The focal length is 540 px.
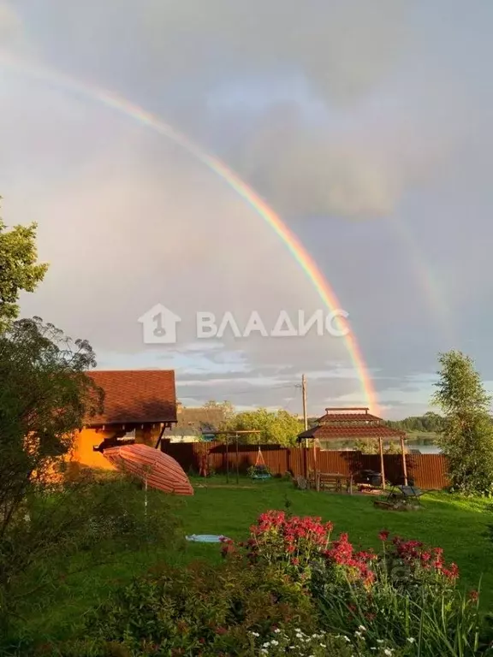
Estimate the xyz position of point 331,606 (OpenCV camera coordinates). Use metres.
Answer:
(0.84, 2.73, 5.31)

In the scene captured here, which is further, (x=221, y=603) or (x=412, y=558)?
(x=412, y=558)

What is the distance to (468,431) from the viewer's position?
23703 mm

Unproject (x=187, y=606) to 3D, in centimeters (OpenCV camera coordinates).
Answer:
(-49, 231, 446)

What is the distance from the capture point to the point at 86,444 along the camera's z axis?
20781 millimetres

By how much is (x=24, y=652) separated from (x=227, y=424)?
5071 centimetres

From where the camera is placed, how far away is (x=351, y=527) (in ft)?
43.8

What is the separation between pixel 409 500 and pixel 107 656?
55.5 ft

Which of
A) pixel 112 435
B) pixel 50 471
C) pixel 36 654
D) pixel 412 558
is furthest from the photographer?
pixel 112 435

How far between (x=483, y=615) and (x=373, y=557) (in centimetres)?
121

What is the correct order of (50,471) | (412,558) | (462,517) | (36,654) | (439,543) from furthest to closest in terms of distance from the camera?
(462,517) > (439,543) > (412,558) > (50,471) > (36,654)

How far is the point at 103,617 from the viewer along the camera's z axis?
181 inches

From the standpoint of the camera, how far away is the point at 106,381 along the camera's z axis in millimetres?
28359

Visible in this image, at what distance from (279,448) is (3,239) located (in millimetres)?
21517

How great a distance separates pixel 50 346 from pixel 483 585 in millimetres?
7460

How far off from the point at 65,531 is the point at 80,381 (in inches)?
54.5

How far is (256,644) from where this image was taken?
426 centimetres

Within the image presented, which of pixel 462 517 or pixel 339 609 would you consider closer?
pixel 339 609

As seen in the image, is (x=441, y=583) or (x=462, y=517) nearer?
(x=441, y=583)

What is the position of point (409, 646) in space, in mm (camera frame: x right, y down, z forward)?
(1309, 2553, 4332)

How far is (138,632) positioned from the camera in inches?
173

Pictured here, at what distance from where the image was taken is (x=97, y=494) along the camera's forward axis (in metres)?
5.20

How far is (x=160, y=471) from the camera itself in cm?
1667
